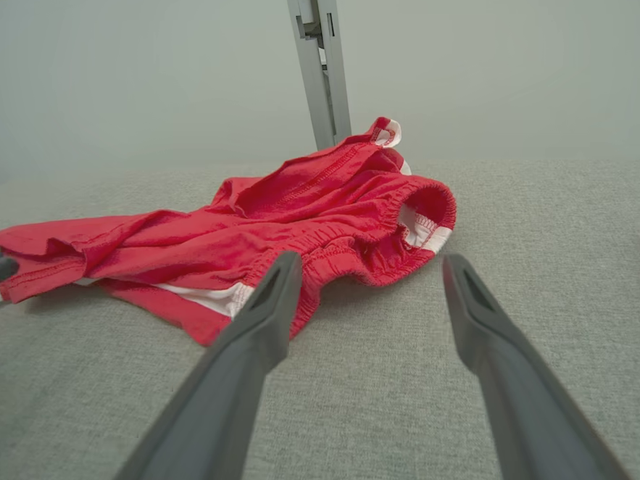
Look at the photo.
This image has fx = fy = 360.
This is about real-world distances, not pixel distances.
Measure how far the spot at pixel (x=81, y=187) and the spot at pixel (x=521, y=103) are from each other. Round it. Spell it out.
Sixty-eight centimetres
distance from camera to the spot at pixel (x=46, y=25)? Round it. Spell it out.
Seventy-one centimetres
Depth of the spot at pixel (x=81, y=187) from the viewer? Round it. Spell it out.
Forty-seven centimetres
